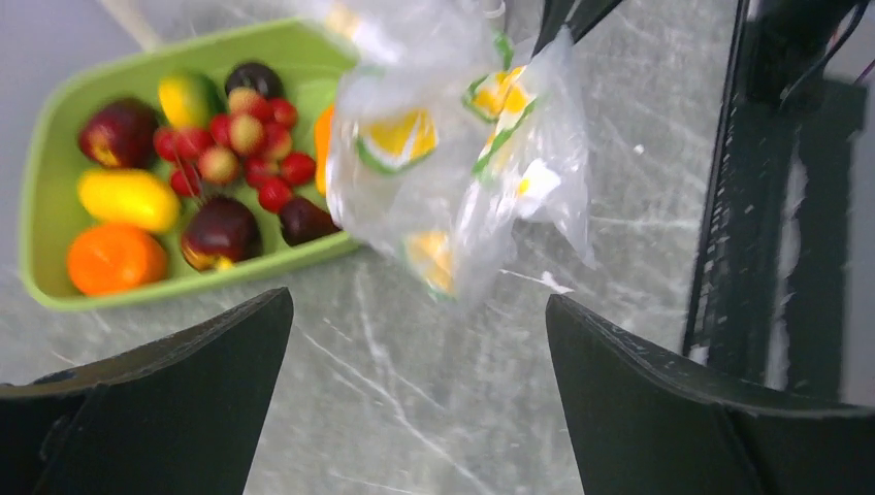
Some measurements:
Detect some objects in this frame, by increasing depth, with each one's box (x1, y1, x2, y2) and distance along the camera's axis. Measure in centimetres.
- dark red apple: [181, 196, 263, 271]; 41.2 cm
- orange fruit: [67, 223, 168, 296]; 42.3 cm
- dark purple fruit: [278, 196, 341, 246]; 43.1 cm
- dark red apple: [77, 97, 159, 168]; 46.9 cm
- dark purple fruit: [224, 61, 285, 99]; 48.1 cm
- green tray: [19, 20, 358, 310]; 52.5 cm

